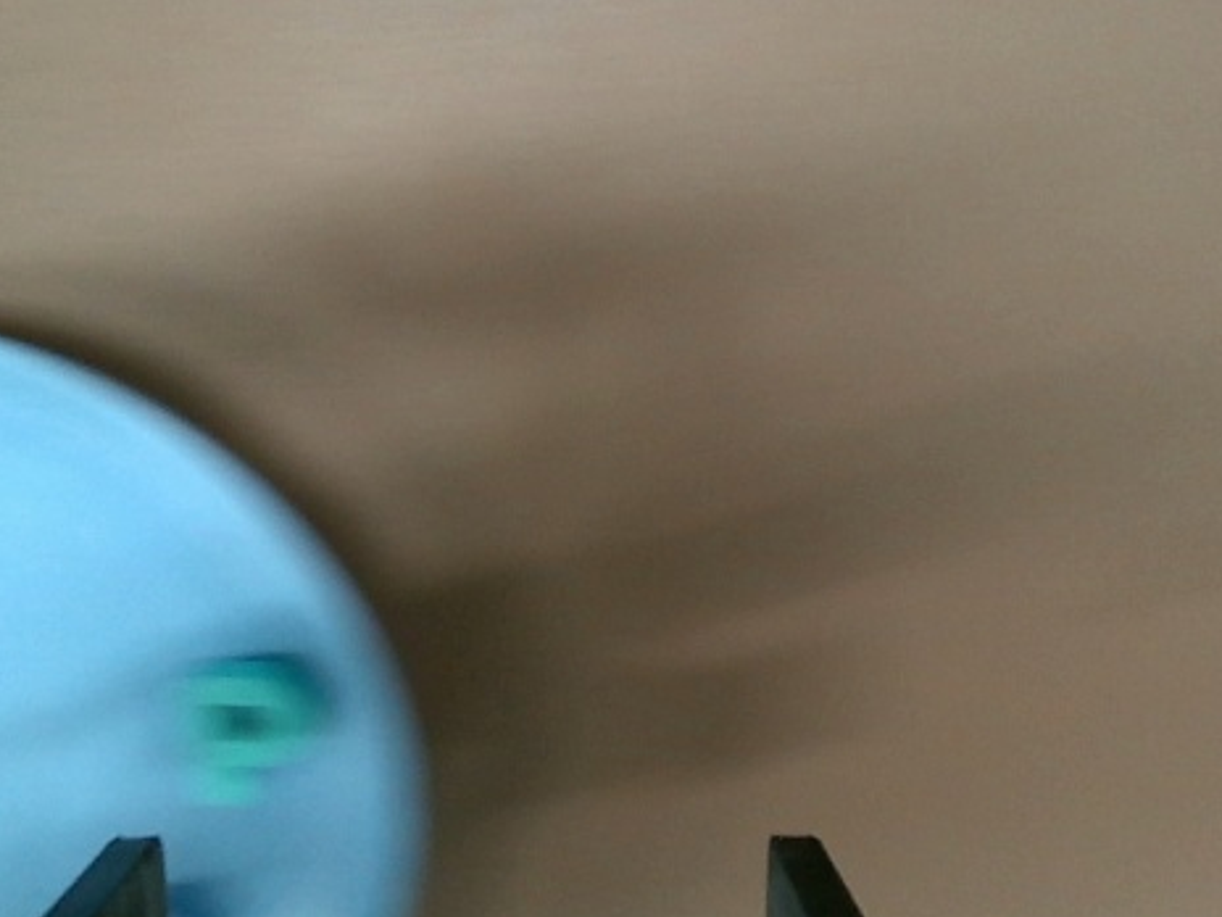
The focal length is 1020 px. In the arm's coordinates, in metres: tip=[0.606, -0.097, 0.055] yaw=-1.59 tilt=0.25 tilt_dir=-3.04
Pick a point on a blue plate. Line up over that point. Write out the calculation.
Blue plate: at (9, 625)
Spot straight below the gripper: (478, 668)
Offset right in the image ≈ -0.096 m
Offset up in the image ≈ 0.016 m
Image right, in the arm's axes = (cos(yaw), sin(yaw)) = (cos(-1.59), sin(-1.59)) = (-0.019, -1.000)
Image up, in the arm's axes = (-sin(yaw), cos(yaw)) = (1.000, -0.019)
Move = offset right × image right + offset up × image up = -0.096 × (-0.019, -1.000) + 0.016 × (1.000, -0.019) = (0.018, 0.096) m
New position = tip + move = (0.606, -0.097) + (0.018, 0.096) = (0.624, -0.001) m
Length of the move = √(0.018² + 0.096²) = 0.098 m
Lined up already (within 0.02 m)? 0.098 ≥ 0.02, so no
